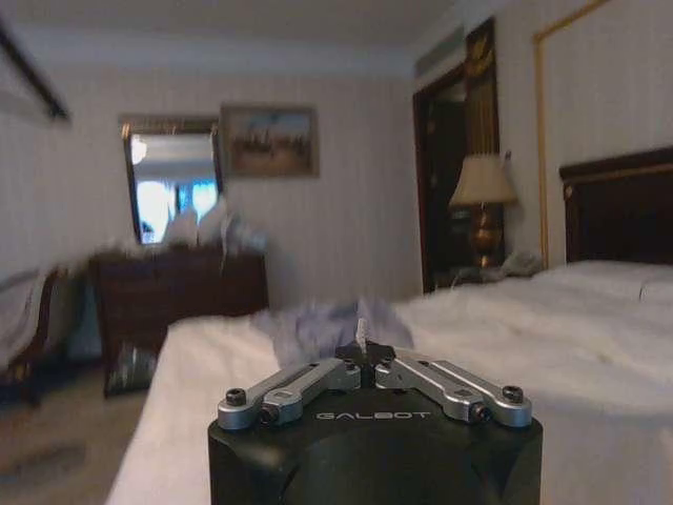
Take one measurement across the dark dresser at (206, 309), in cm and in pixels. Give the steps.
Real span ~ 114.1 cm
Edges: (99, 323), (267, 302)
Span in the image = sqrt((267 - 99)**2 + (323 - 302)**2) = 169 px
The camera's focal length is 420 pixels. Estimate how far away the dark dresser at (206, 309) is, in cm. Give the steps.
Depth = focal length * real span / span in the image = 420 * 114.1 / 169 = 283.6 cm
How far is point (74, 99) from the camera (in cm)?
308.0
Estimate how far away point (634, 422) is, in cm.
69.9
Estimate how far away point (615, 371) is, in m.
0.891
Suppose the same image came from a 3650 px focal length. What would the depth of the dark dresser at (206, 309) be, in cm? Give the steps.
Depth = focal length * real span / span in the image = 3650 * 114.1 / 169 = 2464.3 cm
